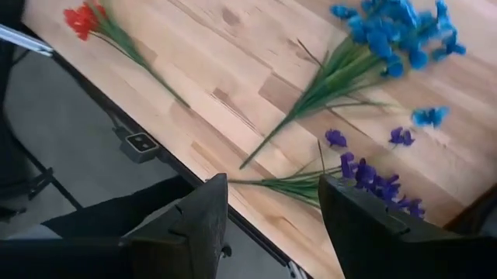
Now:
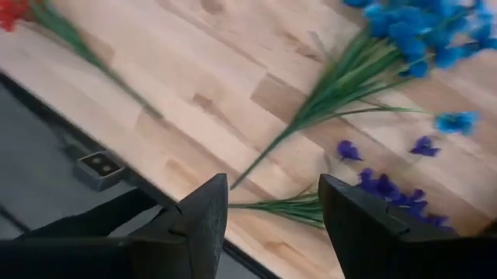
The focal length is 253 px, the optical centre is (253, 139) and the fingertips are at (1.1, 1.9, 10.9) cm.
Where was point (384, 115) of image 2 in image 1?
[367, 108]
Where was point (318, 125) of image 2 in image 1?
[312, 116]
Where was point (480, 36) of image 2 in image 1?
[448, 42]
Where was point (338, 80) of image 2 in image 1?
[327, 78]
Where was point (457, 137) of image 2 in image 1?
[430, 130]
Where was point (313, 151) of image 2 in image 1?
[307, 138]
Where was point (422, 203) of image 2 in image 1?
[396, 185]
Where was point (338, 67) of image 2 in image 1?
[327, 68]
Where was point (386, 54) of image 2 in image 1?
[367, 57]
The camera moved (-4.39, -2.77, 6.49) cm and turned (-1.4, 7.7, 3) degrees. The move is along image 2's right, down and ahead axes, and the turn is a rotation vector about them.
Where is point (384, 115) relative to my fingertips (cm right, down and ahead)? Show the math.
Same point in image 1: (367, 108)
Lens distortion: small
Corrected for the turn = (367, 108) rotated by (1.4, -7.7, -3) degrees = (327, 99)
Shift in x = 327 − 384 = -57 px
Pixels from centre = 327 − 253 = 74 px
Depth = (focal length × move right − pixels from centre × move ahead) / shift = (253 × (-4.39) − 74 × 6.49) / (-57) = (-1110.67 − 480.26) / (-57) = -1590.93 / (-57) = 27.9 cm
Right of the camera ≈ 14.5 cm
Down from the camera ≈ -2.8 cm
Offset = (right, down, depth) − fingertips = (14.5, -2.8, 27.9) − (1.1, 1.9, 10.9) = (13.4, -4.7, 17.0) cm
Between the fingers? no
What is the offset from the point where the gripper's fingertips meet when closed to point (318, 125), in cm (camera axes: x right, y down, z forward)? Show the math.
Same point in image 1: (312, 116)
Lens distortion: small
Corrected for the turn = (312, 116) rotated by (1.4, -7.7, -3) degrees = (276, 108)
Shift in x = 276 − 318 = -42 px
Pixels from centre = 276 − 253 = 23 px
Depth = (focal length × move right − pixels from centre × move ahead) / shift = (253 × (-4.39) − 23 × 6.49) / (-42) = (-1110.67 − 149.27) / (-42) = -1259.94 / (-42) = 30.0 cm
Right of the camera = (x − centre x) × depth / focal length = (318 − 253) × 30.0 / 253 = 7.7 cm
Down from the camera = (y − centre y) × depth / focal length = (125 − 139) × 30.0 / 253 = -1.7 cm
Offset = (right, down, depth) − fingertips = (7.7, -1.7, 30.0) − (1.1, 1.9, 10.9) = (6.6, -3.6, 19.1) cm
Between the fingers? no
